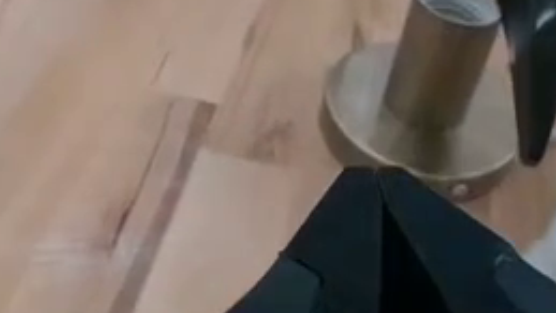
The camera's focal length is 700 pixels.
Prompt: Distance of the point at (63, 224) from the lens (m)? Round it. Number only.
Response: 0.28

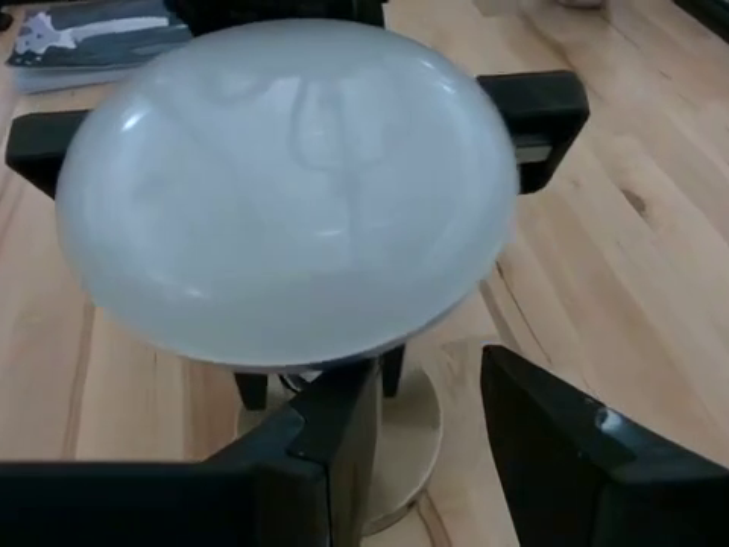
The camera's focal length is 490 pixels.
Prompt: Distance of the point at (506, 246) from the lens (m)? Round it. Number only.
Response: 0.31

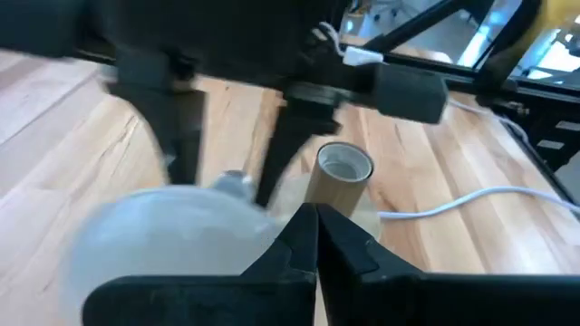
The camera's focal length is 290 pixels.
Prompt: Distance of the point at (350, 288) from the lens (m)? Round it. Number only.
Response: 0.07

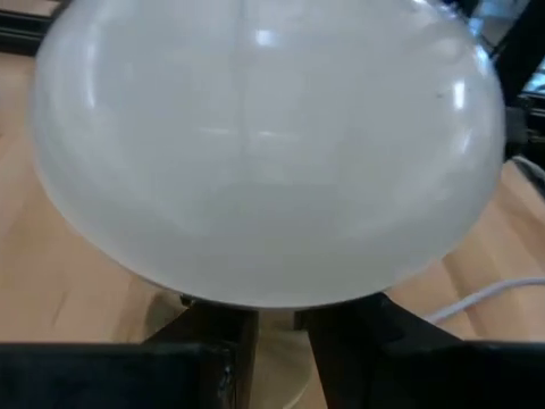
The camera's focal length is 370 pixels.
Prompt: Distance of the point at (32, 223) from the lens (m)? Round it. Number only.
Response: 0.24

